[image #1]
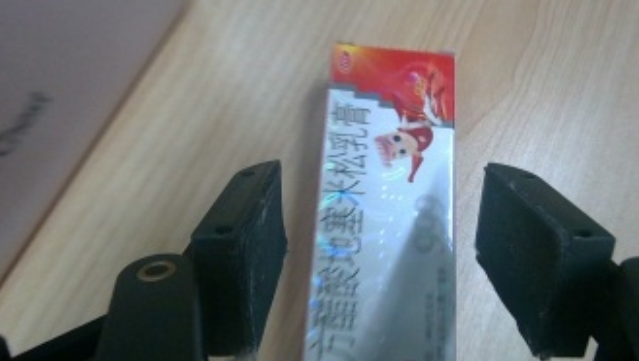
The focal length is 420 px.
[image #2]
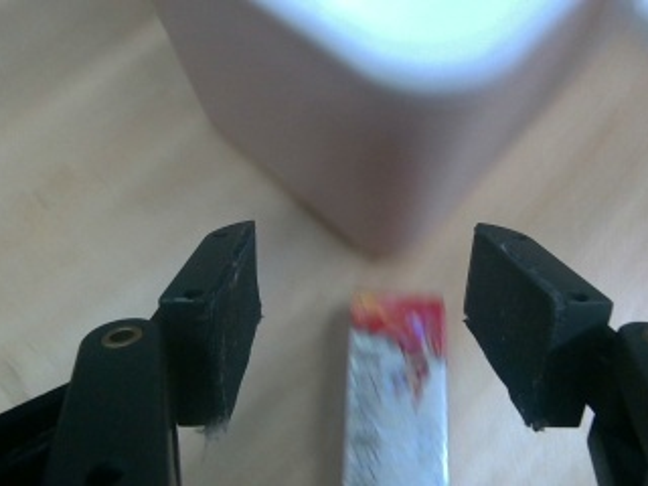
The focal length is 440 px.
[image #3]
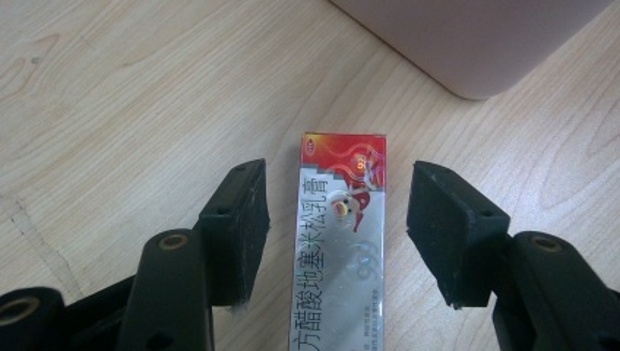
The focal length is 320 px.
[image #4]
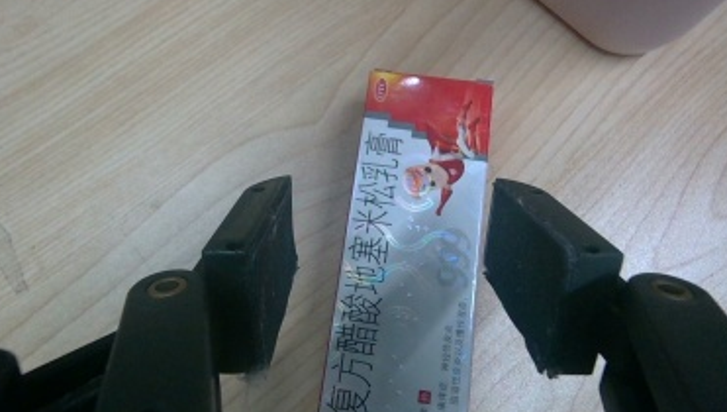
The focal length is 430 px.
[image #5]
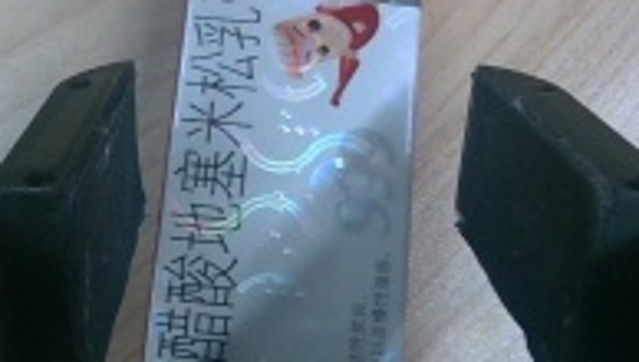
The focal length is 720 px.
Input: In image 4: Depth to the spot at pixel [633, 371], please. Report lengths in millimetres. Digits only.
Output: 67
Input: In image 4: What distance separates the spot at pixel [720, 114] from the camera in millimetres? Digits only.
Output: 153
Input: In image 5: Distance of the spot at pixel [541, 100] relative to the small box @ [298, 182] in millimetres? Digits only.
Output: 39
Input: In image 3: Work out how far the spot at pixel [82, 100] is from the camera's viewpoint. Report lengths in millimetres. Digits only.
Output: 187
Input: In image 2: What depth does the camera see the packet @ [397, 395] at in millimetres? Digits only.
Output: 172
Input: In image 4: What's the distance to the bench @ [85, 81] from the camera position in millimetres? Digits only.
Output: 163
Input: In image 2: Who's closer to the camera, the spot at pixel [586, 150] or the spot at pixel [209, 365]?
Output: spot at pixel [209, 365]
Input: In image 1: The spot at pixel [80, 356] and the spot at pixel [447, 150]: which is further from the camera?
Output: spot at pixel [447, 150]
